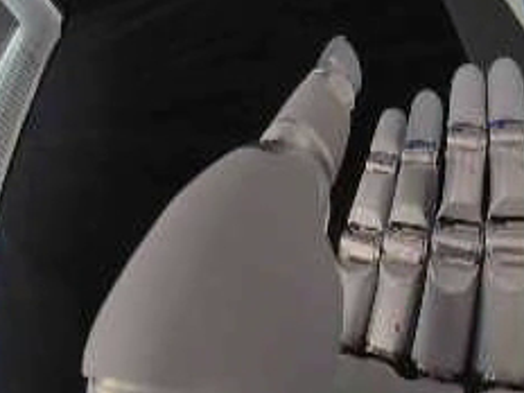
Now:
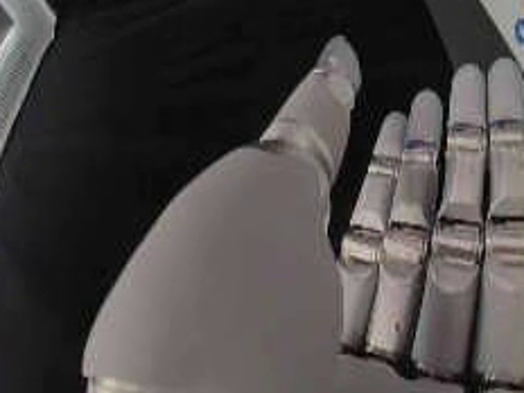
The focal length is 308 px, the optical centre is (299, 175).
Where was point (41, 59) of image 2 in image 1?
[49, 58]
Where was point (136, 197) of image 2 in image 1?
[147, 189]
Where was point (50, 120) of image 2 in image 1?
[59, 118]
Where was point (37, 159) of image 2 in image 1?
[47, 157]
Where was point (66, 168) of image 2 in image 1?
[77, 164]
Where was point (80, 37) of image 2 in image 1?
[86, 34]
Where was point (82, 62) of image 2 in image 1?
[89, 58]
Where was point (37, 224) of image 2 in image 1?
[49, 221]
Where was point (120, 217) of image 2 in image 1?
[132, 210]
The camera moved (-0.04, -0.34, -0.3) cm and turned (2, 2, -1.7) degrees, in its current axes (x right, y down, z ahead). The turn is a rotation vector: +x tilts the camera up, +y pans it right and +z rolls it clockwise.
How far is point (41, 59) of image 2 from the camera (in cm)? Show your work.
Match in image 1: (49, 58)
Lens distortion: too large to triangulate
Depth by eye ≈ 141.4 cm
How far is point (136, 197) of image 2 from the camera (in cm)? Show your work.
Match in image 1: (147, 189)
Lens distortion: too large to triangulate
Depth by eye ≈ 87.7 cm
